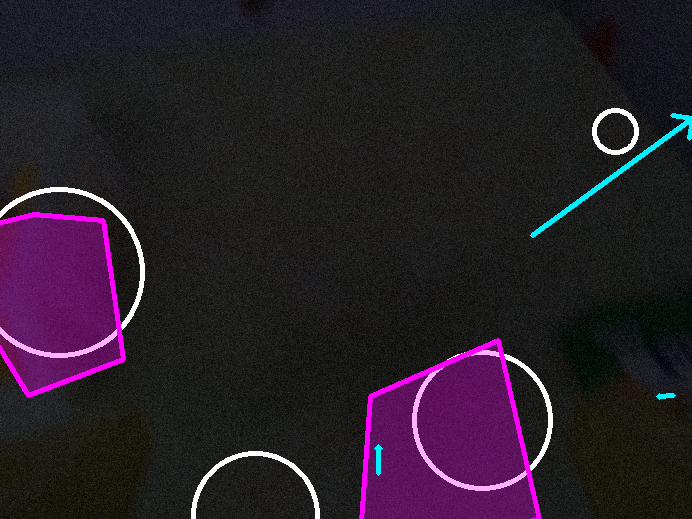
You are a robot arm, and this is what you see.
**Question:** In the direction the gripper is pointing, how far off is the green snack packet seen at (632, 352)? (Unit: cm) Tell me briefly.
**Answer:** Around 10.3 centimeters forward.

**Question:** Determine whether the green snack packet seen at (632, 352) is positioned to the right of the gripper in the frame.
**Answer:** yes

